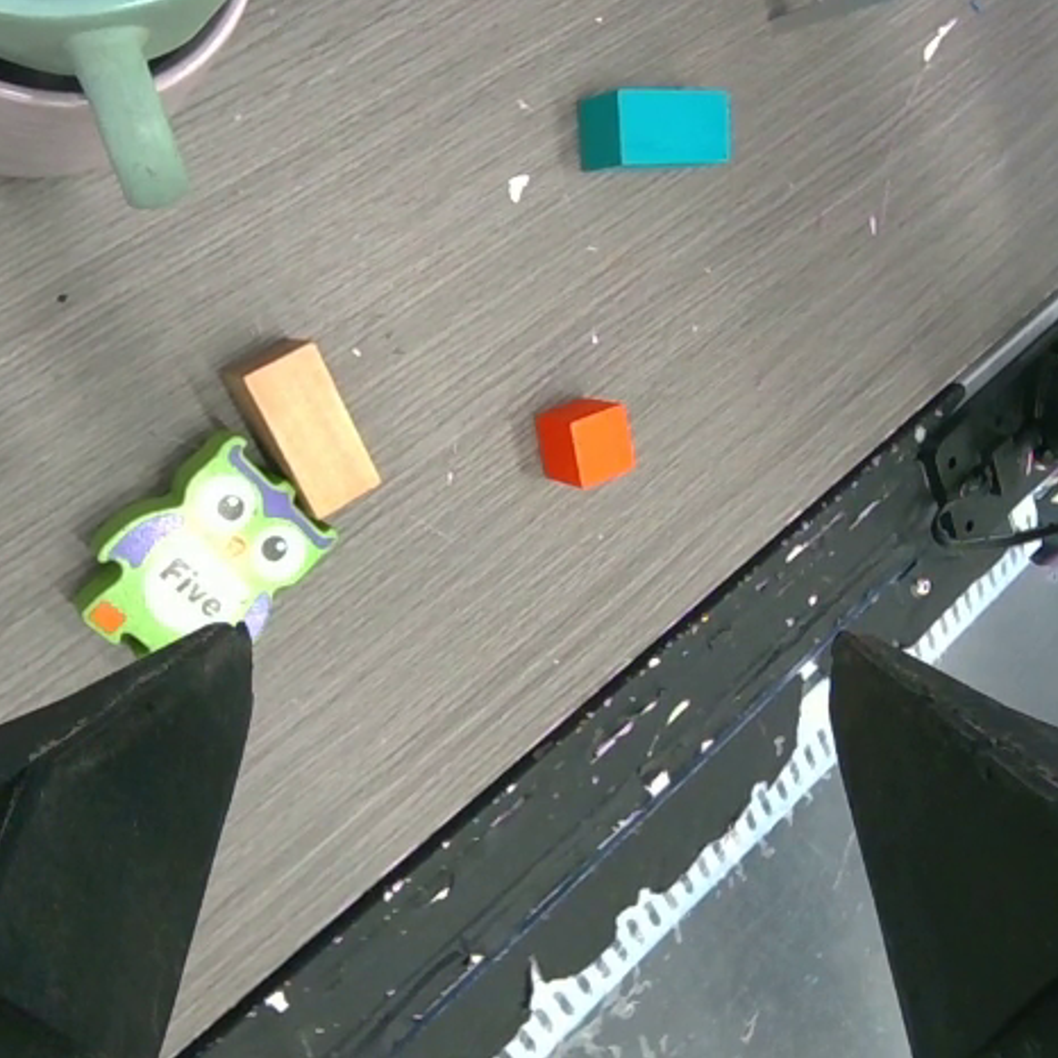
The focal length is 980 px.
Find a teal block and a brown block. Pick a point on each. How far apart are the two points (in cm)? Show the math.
Teal block: pixel (652, 128), depth: about 34.0 cm
Brown block: pixel (303, 423), depth: about 29.5 cm
Difference across the image: about 15.3 cm
Depth difference = 34.0 - 29.5 = 4.5 cm
Distance = sqrt(difference across the image^2 + depth difference^2) = sqrt(15.3^2 + 4.5^2) = 15.9 cm
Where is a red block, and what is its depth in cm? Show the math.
Position in the image: (584, 441)
Edge pixels: (538, 453), (632, 434)
Apparent size = sqrt((632 - 538)^2 + (453 - 434)^2) = 96 px
Real size: about 3.5 cm
Distance from the camera = focal length * real size / apparent size = 980 * 3.5 / 96 = 35.7 cm
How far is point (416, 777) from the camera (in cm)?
37.2
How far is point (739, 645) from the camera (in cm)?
44.9
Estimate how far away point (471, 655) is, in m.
0.374
